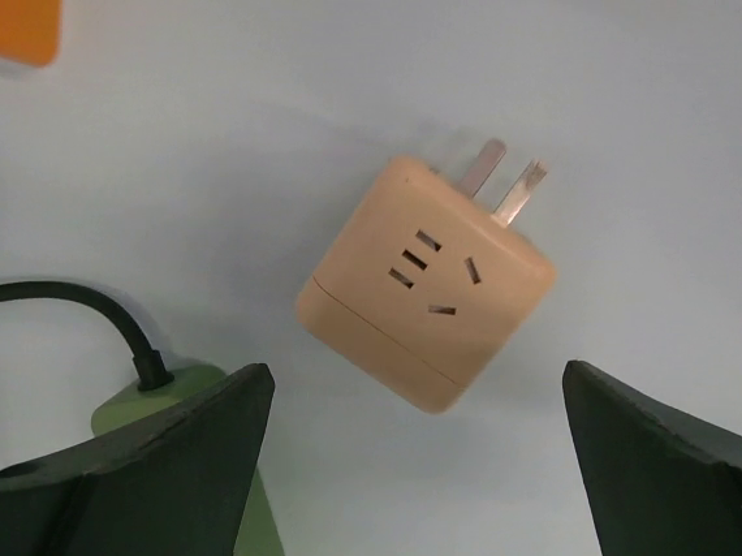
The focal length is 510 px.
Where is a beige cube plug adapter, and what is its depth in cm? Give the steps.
Location: (426, 283)
Edges: (361, 204), (525, 318)
Apparent size = sqrt((525 - 361)^2 + (318 - 204)^2) = 200 px
Real size: about 5.6 cm
Distance = focal length * real size / apparent size = 510 * 5.6 / 200 = 14.3 cm
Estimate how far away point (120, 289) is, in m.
0.207
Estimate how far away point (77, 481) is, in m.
0.069
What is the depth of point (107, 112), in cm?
18.9
